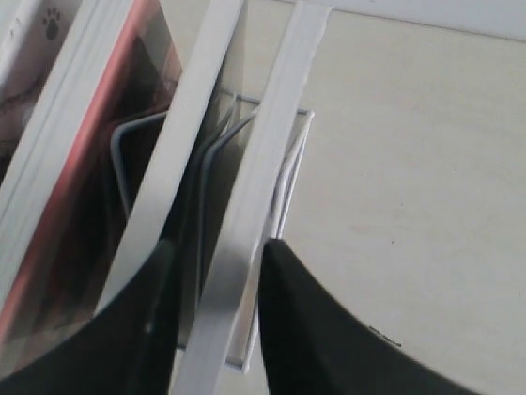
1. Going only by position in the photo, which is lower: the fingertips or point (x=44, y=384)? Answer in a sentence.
Point (x=44, y=384) is lower in the photo.
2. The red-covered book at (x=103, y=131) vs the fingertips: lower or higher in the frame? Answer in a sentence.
In the frame, the red-covered book at (x=103, y=131) appears higher than the fingertips.
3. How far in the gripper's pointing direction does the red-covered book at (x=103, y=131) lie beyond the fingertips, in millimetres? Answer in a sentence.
Ignoring sideways offset, the red-covered book at (x=103, y=131) is ahead of the fingertips along the gripper's pointing direction by 56 mm.
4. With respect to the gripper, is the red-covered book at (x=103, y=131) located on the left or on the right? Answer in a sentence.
To bring the tool in line with the red-covered book at (x=103, y=131), nudge it left.
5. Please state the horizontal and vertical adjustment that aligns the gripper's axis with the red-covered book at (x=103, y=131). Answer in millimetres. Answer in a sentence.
The alignment correction needed for the red-covered book at (x=103, y=131) in the tool frame is 42 mm to the left and 21 mm up.
